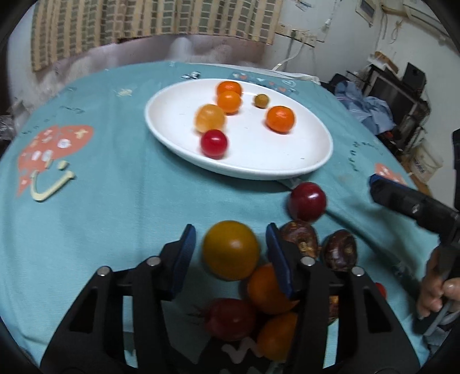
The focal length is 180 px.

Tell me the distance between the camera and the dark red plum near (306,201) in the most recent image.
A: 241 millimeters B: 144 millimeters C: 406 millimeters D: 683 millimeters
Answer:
B
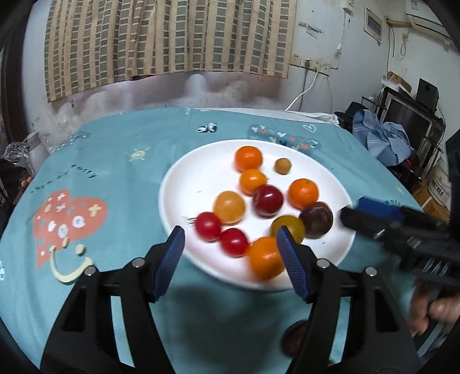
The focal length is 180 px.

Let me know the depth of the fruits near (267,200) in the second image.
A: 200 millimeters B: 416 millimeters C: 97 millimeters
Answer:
A
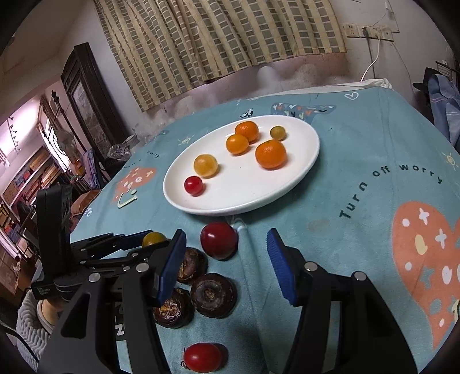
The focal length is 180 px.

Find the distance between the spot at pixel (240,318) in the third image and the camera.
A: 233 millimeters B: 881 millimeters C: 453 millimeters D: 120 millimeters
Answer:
D
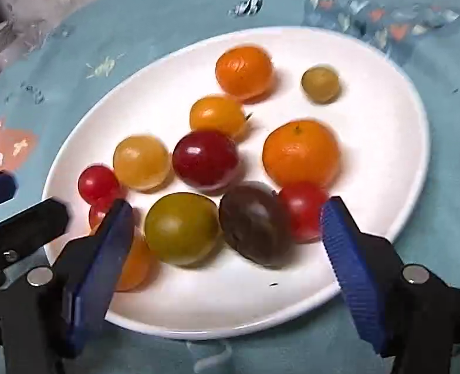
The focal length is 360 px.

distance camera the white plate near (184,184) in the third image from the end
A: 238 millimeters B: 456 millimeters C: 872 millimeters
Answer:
A
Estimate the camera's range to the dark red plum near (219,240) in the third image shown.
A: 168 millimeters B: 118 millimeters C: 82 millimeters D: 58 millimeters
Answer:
A
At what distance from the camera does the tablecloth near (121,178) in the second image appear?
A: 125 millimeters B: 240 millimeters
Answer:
B
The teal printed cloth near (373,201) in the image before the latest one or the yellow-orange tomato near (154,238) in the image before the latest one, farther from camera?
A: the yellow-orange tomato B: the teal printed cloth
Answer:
A
